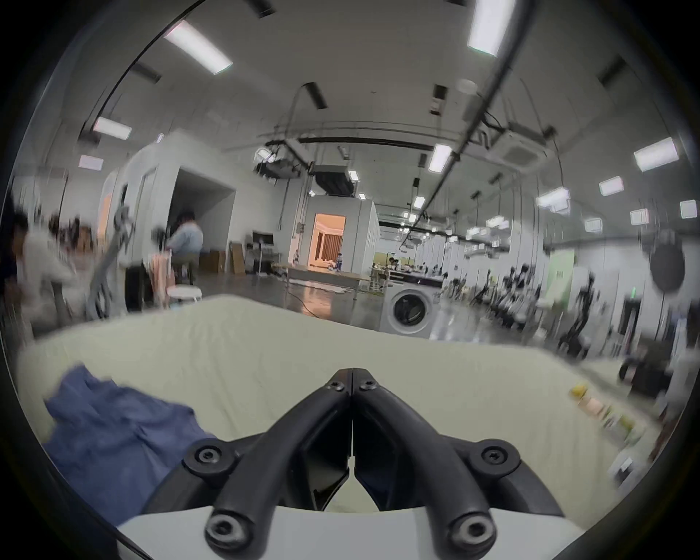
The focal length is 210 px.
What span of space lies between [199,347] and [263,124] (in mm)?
7806

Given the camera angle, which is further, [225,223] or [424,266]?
[424,266]

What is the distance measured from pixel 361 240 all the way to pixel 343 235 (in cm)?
65.4

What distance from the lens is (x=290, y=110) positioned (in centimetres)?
469.7

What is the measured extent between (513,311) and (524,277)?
2.743ft

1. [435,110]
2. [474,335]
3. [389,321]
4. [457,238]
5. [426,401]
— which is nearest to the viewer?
[426,401]

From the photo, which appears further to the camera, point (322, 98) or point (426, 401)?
point (322, 98)

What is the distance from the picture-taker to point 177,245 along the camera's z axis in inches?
57.36

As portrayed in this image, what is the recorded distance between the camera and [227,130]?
17.818 ft

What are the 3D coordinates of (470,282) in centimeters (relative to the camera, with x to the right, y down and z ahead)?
(480.9, 7.6, 743.0)

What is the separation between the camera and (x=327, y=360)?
59.8 centimetres

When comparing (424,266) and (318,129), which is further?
(424,266)

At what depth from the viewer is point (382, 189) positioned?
8.619 m

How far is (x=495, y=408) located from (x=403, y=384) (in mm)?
282

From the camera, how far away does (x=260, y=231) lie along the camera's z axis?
605.5 cm

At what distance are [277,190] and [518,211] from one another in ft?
27.563

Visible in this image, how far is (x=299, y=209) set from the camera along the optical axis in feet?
21.686

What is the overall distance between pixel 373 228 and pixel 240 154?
20.433 ft

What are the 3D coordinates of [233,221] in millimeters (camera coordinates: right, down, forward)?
(-3136, -1594, 4842)

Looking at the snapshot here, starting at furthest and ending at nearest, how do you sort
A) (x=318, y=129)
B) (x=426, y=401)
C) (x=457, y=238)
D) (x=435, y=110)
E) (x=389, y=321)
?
1. (x=457, y=238)
2. (x=318, y=129)
3. (x=435, y=110)
4. (x=389, y=321)
5. (x=426, y=401)

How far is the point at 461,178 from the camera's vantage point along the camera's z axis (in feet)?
23.590

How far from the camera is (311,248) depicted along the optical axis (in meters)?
7.241

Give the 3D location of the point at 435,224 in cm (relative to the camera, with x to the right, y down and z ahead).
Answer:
(357.0, -233.1, 798.1)
